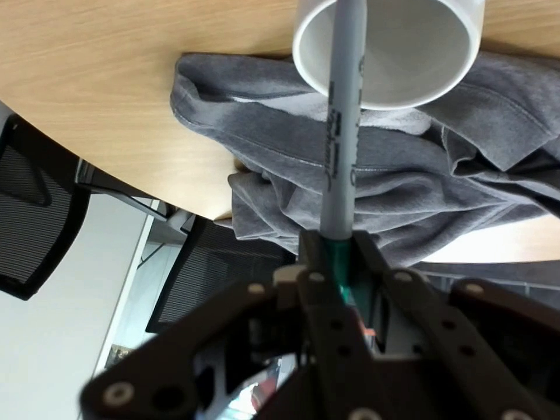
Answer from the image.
1. Give me the depth of the barrel @ (343,134). Reply in plain English.
Estimated at 150 mm.
2. Let me know the depth of the spot at pixel (389,154). Reply in plain English.
I'd estimate 440 mm.
3. So how far away from us is the spot at pixel (481,73) in this picture? Reply in plain English.
Roughly 333 mm from the viewpoint.
4. Can you tell how far the spot at pixel (2,400) is from the camera? Reply in plain English.
Roughly 1484 mm from the viewpoint.
5. Find the depth of the spot at pixel (438,65). Reply in plain English.
Depth: 250 mm.
6. Checking: how far is the spot at pixel (160,47) from my camera right now? Reply in plain English.
It's about 399 mm away.
7. How far apart are the barrel @ (343,134) and the spot at pixel (481,73) in real space, point to point? Reply in plain English.
About 236 mm, straight-line.
8. Report the depth value at the spot at pixel (475,91). Reply in plain English.
I'd estimate 335 mm.
